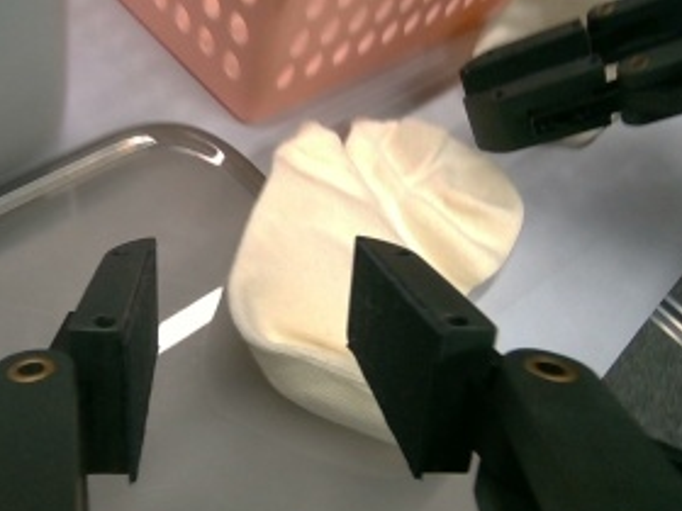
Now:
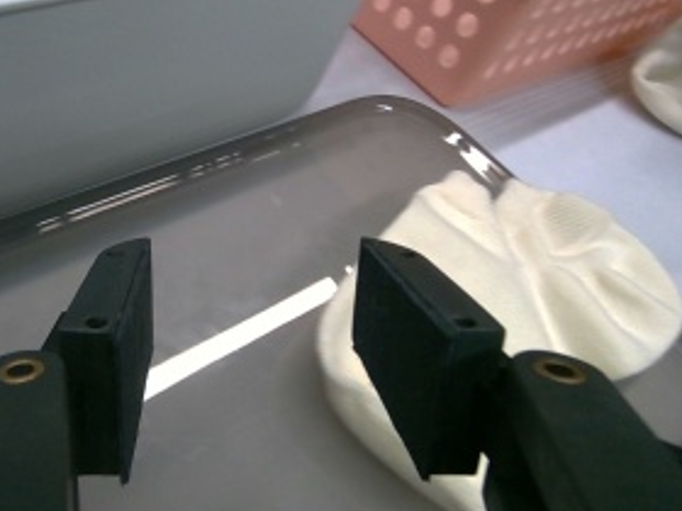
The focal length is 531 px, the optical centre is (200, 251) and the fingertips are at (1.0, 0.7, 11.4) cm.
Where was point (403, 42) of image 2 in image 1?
[189, 47]
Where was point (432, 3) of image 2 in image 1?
[202, 1]
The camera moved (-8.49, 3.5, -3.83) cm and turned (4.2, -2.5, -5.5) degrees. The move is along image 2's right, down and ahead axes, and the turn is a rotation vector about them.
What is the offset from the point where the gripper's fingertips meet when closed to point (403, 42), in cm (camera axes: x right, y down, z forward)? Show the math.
In image 1: (189, 47)
Lens distortion: small
With the camera's turn undone = (189, 47) rotated by (-4.2, 2.5, 5.5) degrees = (229, 91)
Disparity in x = 229 - 403 = -174 px
Pixels from centre = 229 - 200 = 29 px
Depth = (focal length * move right - pixels from centre * move ahead) / disparity = (531 * (-8.49) - 29 * (-3.83)) / (-174) = (-4508.19 - (-111.07)) / (-174) = -4397.12 / (-174) = 25.3 cm
Right of the camera = (x - centre x) * depth / focal length = (403 - 200) * 25.3 / 531 = 9.7 cm
Down from the camera = (y - centre y) * depth / focal length = (42 - 251) * 25.3 / 531 = -10.0 cm
Offset = (right, down, depth) - fingertips = (9.7, -10.0, 25.3) - (1.0, 0.7, 11.4) = (8.7, -10.7, 13.9) cm
Would the fingertips close on that exact spot? no
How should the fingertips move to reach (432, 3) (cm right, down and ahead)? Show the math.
In image 1: (202, 1)
Lens distortion: small
With the camera's turn undone = (202, 1) rotated by (-4.2, 2.5, 5.5) degrees = (246, 49)
Disparity in x = 246 - 432 = -186 px
Pixels from centre = 246 - 200 = 46 px
Depth = (focal length * move right - pixels from centre * move ahead) / disparity = (531 * (-8.49) - 46 * (-3.83)) / (-186) = (-4508.19 - (-176.18)) / (-186) = -4332.01 / (-186) = 23.3 cm
Right of the camera: about 10.3 cm
Down from the camera: about -11.0 cm
Offset = (right, down, depth) - fingertips = (10.3, -11.0, 23.3) - (1.0, 0.7, 11.4) = (9.3, -11.7, 11.9) cm
Would the fingertips close on that exact spot? no
